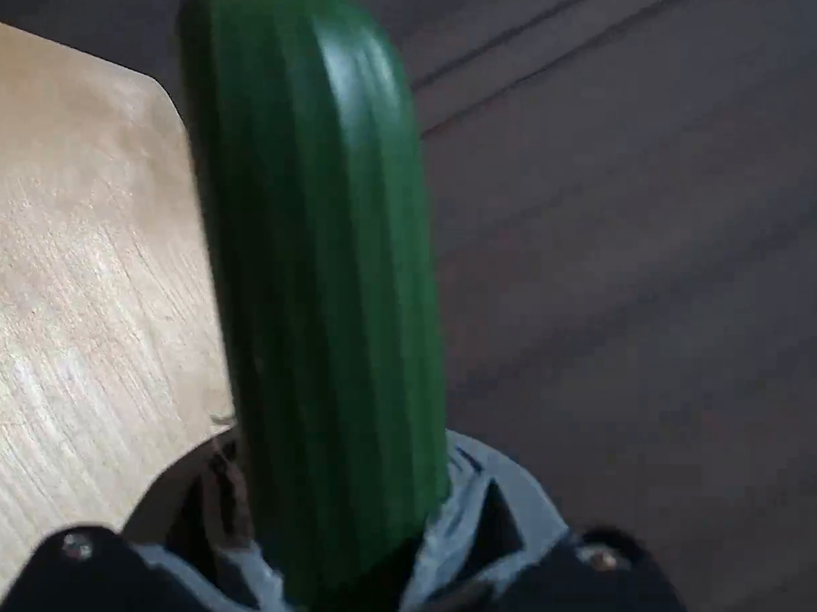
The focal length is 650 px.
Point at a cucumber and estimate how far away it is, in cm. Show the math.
Location: (321, 271)
Opposite edges: (216, 303), (433, 266)
Span in pixels = √((433 − 216)² + (303 − 266)²) = 220 px
True span ≈ 2.7 cm
Depth = focal length × true span ÷ span in pixels = 650 × 2.7 ÷ 220 = 8.0 cm
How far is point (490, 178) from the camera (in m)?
1.114
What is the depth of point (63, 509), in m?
0.202
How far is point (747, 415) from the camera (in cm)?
110.1
